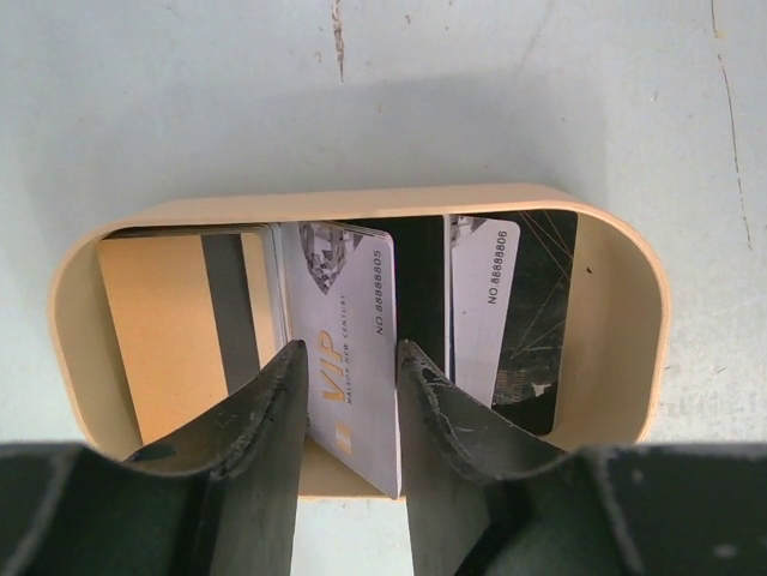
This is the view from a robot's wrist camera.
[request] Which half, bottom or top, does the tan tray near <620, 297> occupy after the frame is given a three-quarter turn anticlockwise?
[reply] Bottom
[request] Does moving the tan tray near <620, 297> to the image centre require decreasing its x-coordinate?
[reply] Yes
